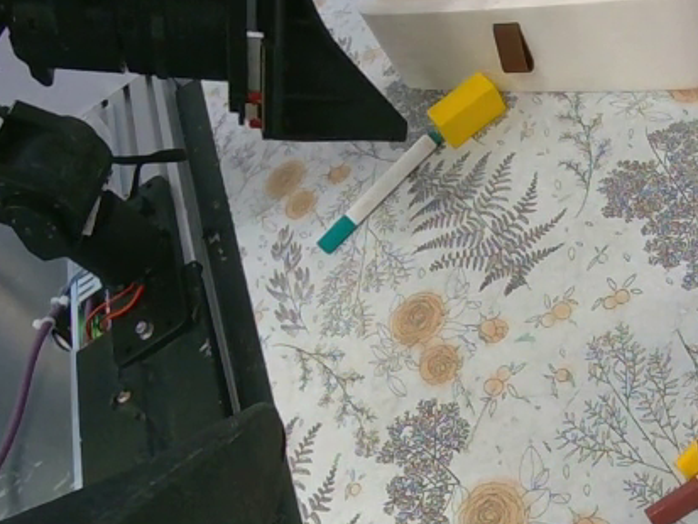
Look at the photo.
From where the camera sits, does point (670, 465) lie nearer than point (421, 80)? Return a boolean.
True
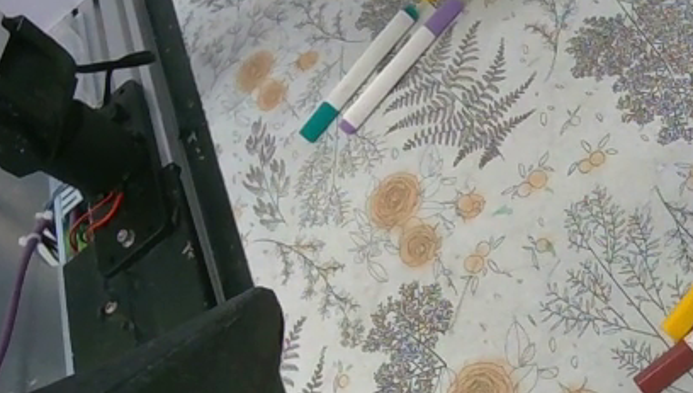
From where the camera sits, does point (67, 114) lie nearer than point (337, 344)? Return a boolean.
False
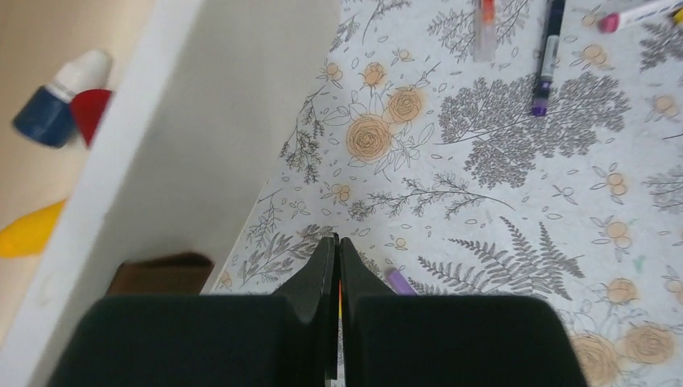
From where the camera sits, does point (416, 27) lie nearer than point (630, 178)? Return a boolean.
False
